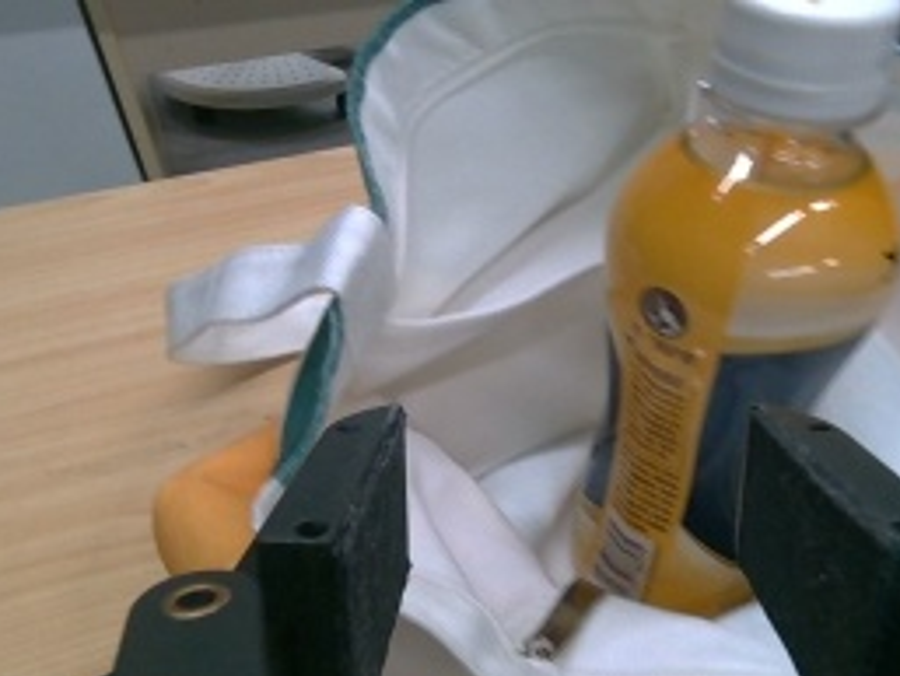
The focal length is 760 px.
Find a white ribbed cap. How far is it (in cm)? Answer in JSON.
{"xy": [803, 50], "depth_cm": 12.1}
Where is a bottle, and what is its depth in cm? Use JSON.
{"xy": [751, 236], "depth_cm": 13.8}
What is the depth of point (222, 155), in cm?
169.4
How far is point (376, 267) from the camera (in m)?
0.178
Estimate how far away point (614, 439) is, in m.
0.193
